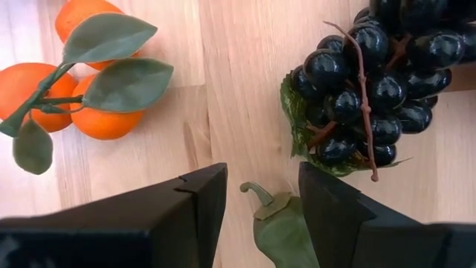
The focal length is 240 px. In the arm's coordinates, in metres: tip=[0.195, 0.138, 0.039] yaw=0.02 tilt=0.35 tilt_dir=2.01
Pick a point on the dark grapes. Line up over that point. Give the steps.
Dark grapes: pixel (372, 83)
Where the gripper would land: (265, 159)
Error right in the picture ~ 0.048 m
Error up in the picture ~ 0.041 m
Picture right, in the arm's axes = (cos(yaw), sin(yaw)) = (cos(0.02), sin(0.02)) = (1.000, 0.020)
Picture up, in the arm's axes = (-sin(yaw), cos(yaw)) = (-0.020, 1.000)
Move = error right * picture right + error up * picture up = 0.048 * (1.000, 0.020) + 0.041 * (-0.020, 1.000) = (0.047, 0.042) m
Target = tip + move = (0.195, 0.138) + (0.047, 0.042) = (0.242, 0.180) m
Distance to move = sqrt(0.047**2 + 0.042**2) = 0.063 m
Already lined up (within 0.02 m)? 0.063 >= 0.02, so no
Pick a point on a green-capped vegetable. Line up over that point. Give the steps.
Green-capped vegetable: pixel (277, 224)
Where the gripper would land: (265, 159)
Error right in the picture ~ 0.007 m
Error up in the picture ~ -0.032 m
Picture right, in the arm's axes = (cos(yaw), sin(yaw)) = (cos(0.02), sin(0.02)) = (1.000, 0.020)
Picture up, in the arm's axes = (-sin(yaw), cos(yaw)) = (-0.020, 1.000)
Move = error right * picture right + error up * picture up = 0.007 * (1.000, 0.020) + (-0.032) * (-0.020, 1.000) = (0.008, -0.032) m
Target = tip + move = (0.195, 0.138) + (0.008, -0.032) = (0.203, 0.106) m
Distance to move = sqrt(0.008**2 + (-0.032)**2) = 0.033 m
Already lined up (within 0.02 m)? 0.033 >= 0.02, so no
